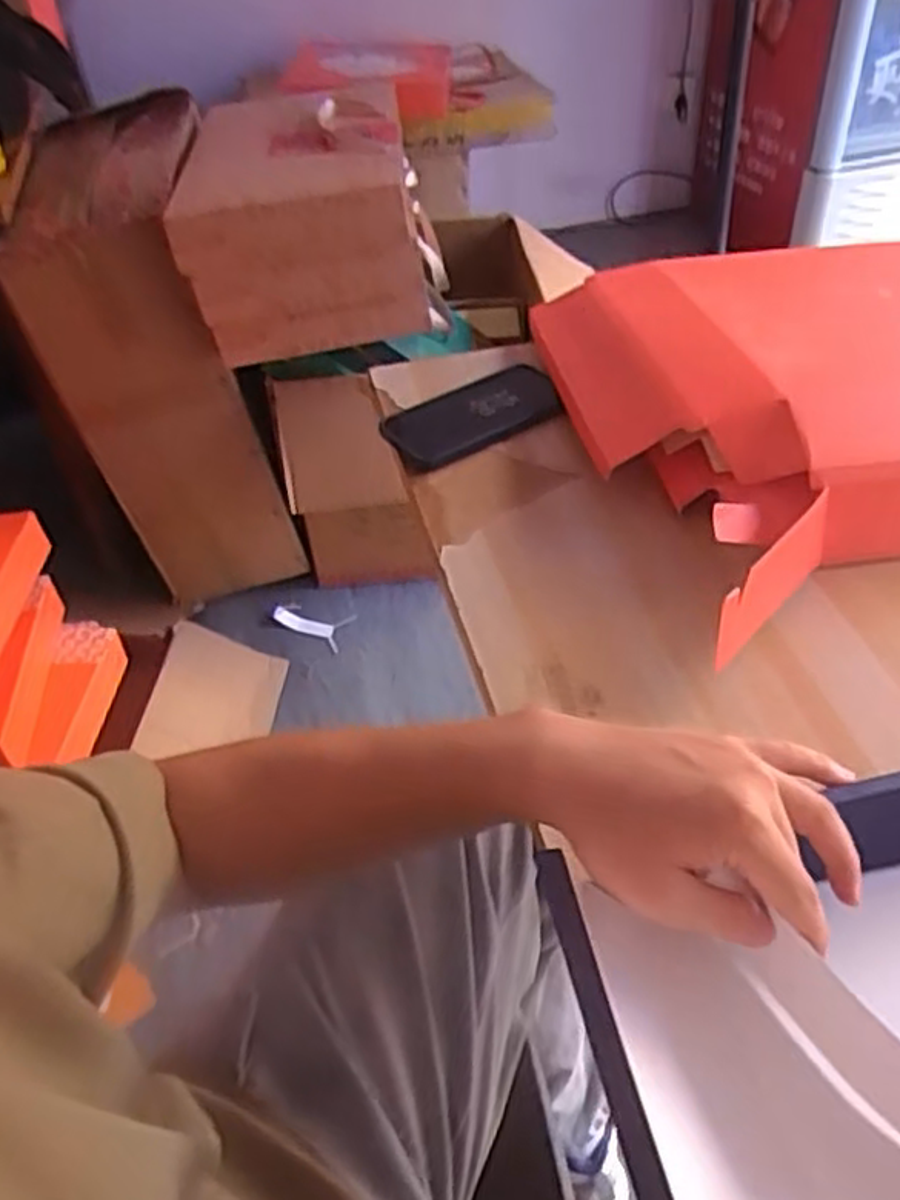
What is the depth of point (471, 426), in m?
0.814
